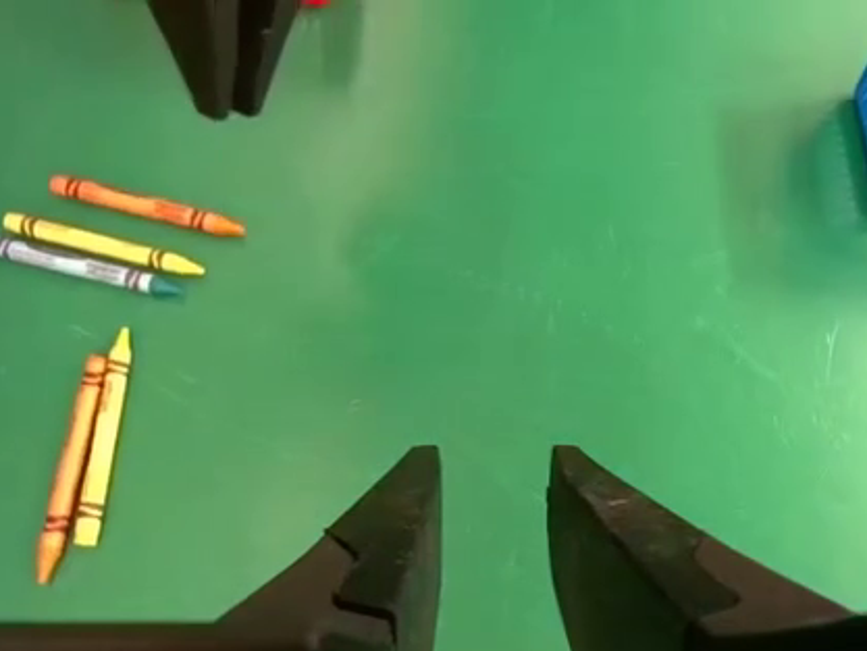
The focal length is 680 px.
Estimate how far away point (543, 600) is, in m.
0.28
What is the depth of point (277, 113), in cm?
34.8
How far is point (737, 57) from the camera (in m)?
0.39
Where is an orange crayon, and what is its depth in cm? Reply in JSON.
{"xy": [69, 469], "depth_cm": 27.0}
